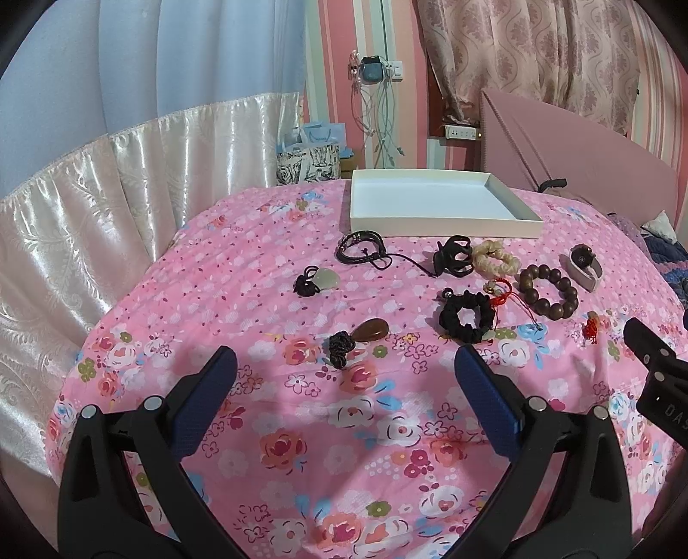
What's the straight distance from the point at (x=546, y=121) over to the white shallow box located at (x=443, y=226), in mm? Approx. 1083 mm
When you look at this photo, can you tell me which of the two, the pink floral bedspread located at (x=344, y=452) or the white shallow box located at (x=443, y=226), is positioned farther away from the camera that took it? The white shallow box
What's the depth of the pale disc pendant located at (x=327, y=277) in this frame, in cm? Approx. 31.3 cm
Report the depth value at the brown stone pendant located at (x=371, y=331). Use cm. Approx. 24.5 cm
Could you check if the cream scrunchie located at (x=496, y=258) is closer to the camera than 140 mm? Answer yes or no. No
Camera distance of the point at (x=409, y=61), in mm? Approx. 825 mm
